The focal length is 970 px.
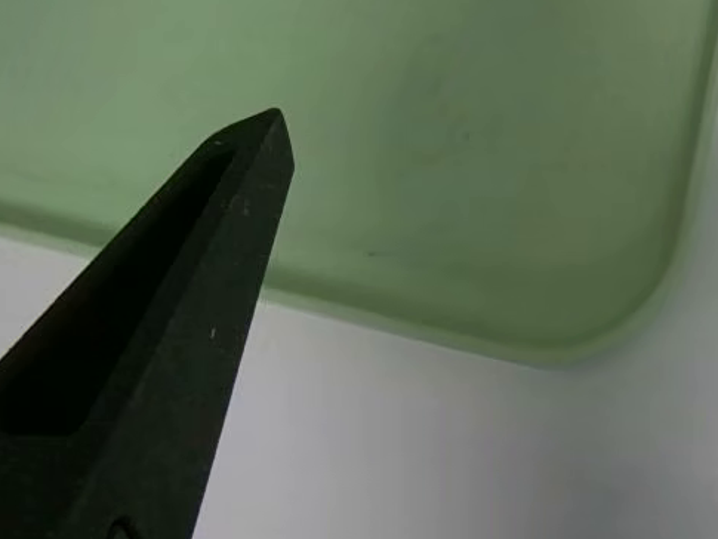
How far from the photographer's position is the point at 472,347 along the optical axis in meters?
0.238

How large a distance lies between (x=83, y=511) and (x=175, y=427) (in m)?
0.018

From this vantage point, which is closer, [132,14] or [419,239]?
[419,239]

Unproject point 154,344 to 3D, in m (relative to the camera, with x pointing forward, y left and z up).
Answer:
(0.093, 0.017, -0.006)

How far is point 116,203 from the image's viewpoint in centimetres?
27.8

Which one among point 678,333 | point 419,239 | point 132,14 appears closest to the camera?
point 678,333

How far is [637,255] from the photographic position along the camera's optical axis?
8.87 inches

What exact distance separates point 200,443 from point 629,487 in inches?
5.80

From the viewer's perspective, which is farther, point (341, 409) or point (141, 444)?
point (341, 409)

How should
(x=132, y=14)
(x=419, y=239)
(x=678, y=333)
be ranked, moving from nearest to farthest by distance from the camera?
(x=678, y=333) → (x=419, y=239) → (x=132, y=14)

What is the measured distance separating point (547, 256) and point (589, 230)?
12 millimetres

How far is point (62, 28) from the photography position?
0.947 feet

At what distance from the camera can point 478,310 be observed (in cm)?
23.9

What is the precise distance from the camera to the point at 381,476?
0.810 ft

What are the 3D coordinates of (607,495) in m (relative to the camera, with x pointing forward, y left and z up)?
(0.226, -0.059, -0.054)

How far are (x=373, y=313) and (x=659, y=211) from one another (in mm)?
75

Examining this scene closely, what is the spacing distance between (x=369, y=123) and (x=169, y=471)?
0.549ft

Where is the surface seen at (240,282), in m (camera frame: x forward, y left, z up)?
(0.116, 0.013, -0.001)

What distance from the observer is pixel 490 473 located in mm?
236

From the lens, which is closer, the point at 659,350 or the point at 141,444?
the point at 141,444

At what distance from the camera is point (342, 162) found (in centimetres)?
25.5

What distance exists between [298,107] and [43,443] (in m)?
0.185

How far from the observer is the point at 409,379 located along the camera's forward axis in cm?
24.6
